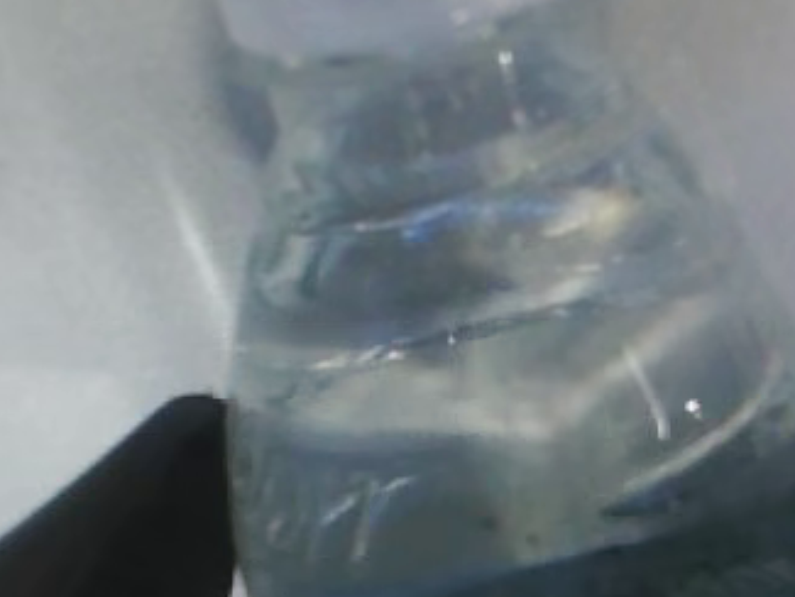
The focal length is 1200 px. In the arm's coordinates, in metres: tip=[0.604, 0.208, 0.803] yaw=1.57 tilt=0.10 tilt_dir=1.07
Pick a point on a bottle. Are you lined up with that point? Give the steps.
Bottle: pixel (495, 314)
Spot straight below the gripper: (528, 330)
Offset right in the image ≈ -0.005 m
Offset up in the image ≈ 0.010 m
Image right, in the arm's axes = (cos(yaw), sin(yaw)) = (cos(1.57), sin(1.57)) = (0.001, 1.000)
Image up, in the arm's axes = (-sin(yaw), cos(yaw)) = (-1.000, 0.001)
Move = offset right * image right + offset up * image up = -0.005 * (0.001, 1.000) + 0.010 * (-1.000, 0.001) = (-0.010, -0.005) m
Goal = tip + move = (0.604, 0.208) + (-0.010, -0.005) = (0.594, 0.203) m
Distance to move = sqrt((-0.010)^2 + (-0.005)^2) = 0.011 m
Lined up (within 0.02 m)? 0.011 < 0.02, so yes
